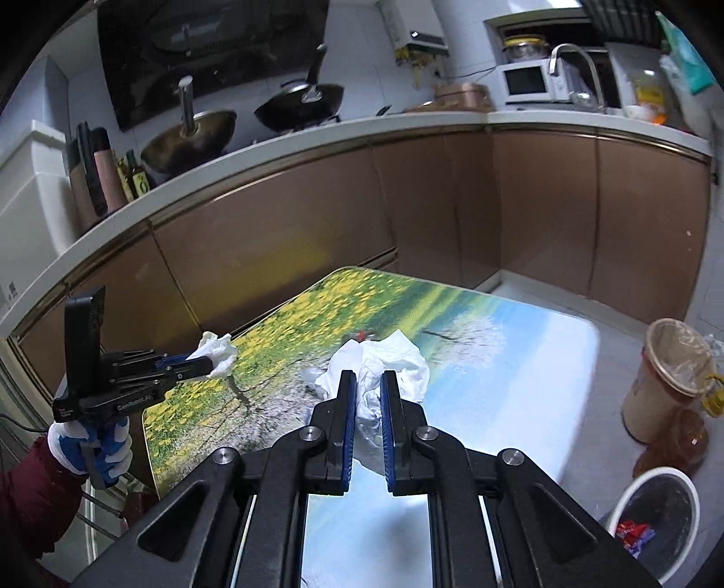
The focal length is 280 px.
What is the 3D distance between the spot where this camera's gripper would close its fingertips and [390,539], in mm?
180

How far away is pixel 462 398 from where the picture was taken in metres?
0.30

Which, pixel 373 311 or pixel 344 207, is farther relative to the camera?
pixel 344 207

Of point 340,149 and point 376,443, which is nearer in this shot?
point 376,443

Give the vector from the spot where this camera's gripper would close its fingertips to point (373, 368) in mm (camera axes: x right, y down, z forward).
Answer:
(2, -6, 11)

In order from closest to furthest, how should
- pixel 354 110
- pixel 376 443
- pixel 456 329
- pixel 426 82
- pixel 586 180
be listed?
pixel 376 443
pixel 456 329
pixel 586 180
pixel 354 110
pixel 426 82

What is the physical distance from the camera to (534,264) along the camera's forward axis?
1.04 meters

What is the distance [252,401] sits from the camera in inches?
14.80

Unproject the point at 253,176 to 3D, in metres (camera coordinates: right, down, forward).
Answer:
(-0.247, -0.285, 0.519)

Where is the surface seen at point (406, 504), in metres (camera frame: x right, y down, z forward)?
(0.036, 0.184, 0.214)

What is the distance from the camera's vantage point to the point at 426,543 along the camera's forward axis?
0.572ft

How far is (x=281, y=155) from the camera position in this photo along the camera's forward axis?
1.740 ft

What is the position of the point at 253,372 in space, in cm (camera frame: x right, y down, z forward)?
(-19.4, 10.8, 43.5)

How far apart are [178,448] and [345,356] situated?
370mm

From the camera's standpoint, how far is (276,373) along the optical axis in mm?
419

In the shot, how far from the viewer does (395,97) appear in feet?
3.92

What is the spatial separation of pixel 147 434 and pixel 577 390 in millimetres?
656

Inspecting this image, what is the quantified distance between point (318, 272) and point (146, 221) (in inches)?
17.32

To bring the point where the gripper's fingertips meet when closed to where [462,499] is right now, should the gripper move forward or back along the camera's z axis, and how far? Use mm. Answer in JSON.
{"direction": "back", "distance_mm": 78}

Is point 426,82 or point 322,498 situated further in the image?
point 426,82

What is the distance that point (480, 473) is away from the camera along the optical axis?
0.207 ft

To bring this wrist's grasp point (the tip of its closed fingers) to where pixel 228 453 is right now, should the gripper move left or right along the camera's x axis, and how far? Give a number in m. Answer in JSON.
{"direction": "left", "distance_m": 0.040}

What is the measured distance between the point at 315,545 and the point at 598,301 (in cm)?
118.6

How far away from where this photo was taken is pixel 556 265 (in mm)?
947

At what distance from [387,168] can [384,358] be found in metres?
0.69

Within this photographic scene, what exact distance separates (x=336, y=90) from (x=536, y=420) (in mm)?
981

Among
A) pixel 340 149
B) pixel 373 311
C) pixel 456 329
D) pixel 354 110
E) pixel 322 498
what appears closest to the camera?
pixel 322 498
